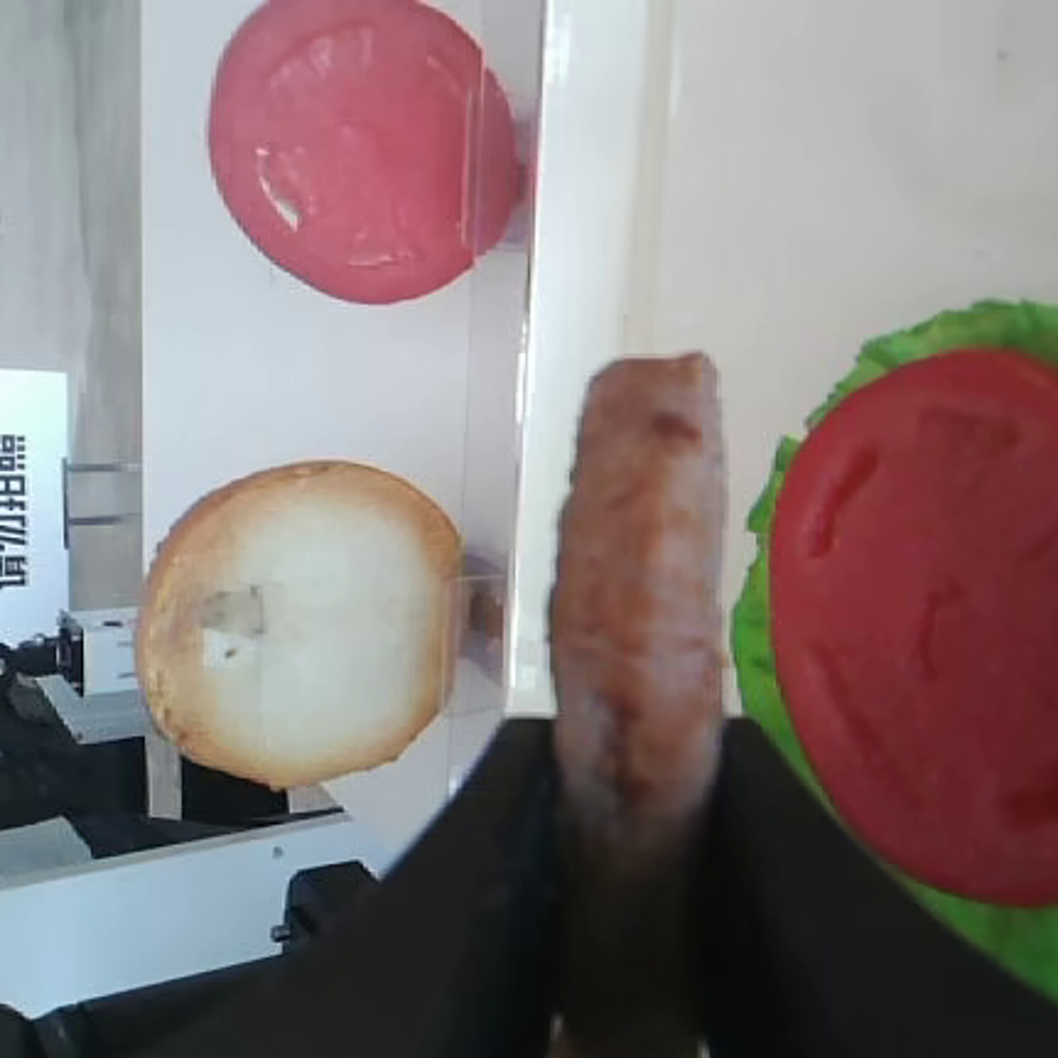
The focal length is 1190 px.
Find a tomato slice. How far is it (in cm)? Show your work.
Pixel: (997, 624)
Opposite edges: (996, 352), (996, 902)
Apparent size = 902 - 352 = 550 px
Physical size ~ 8.2 cm
Depth = focal length * physical size / apparent size = 1190 * 8.2 / 550 = 17.7 cm
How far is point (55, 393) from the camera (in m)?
3.07
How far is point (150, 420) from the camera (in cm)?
69.5
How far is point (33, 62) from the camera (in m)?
3.45
